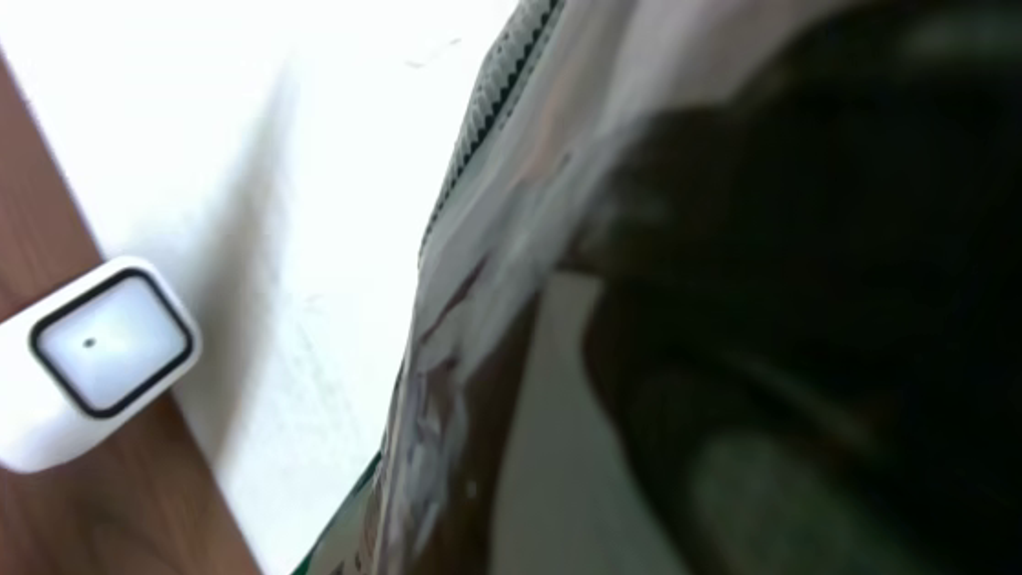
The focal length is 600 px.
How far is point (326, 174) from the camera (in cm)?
38.7
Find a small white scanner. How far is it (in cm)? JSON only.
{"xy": [39, 387], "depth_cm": 33.9}
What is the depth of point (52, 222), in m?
0.433
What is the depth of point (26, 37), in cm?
41.2
